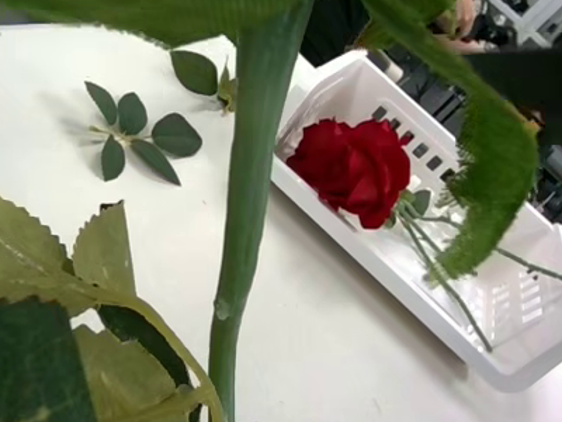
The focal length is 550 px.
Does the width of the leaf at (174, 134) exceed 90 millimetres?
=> No
